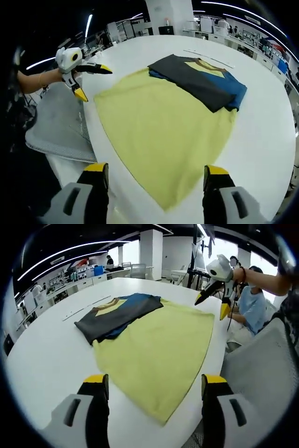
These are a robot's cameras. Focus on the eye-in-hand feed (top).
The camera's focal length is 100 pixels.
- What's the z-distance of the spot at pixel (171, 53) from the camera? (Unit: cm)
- about 42.2 centimetres
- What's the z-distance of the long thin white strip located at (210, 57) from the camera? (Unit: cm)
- about 35.8 centimetres
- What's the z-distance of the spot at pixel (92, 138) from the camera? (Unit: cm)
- about 20.1 centimetres
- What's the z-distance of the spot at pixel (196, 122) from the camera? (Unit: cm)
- about 18.0 centimetres
